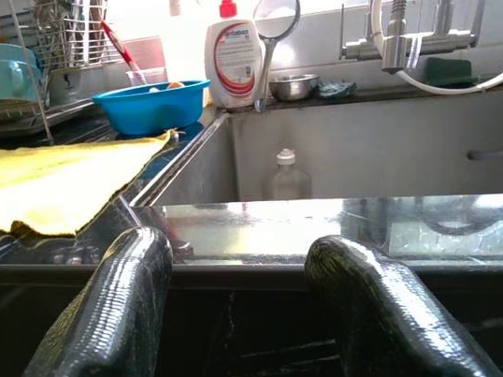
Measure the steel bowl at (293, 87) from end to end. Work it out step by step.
Physical size: about 7.6 cm
Edges: (271, 90), (316, 86)
Size in pixels = sqrt((316 - 271)^2 + (90 - 86)^2) = 45 px
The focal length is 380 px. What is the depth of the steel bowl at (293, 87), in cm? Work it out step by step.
Depth = focal length * physical size / size in pixels = 380 * 7.6 / 45 = 64.2 cm
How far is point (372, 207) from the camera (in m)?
0.230
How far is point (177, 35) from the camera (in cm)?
64.7
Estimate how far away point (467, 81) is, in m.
0.578
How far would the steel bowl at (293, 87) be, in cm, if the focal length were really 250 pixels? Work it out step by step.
Depth = focal length * physical size / size in pixels = 250 * 7.6 / 45 = 42.2 cm
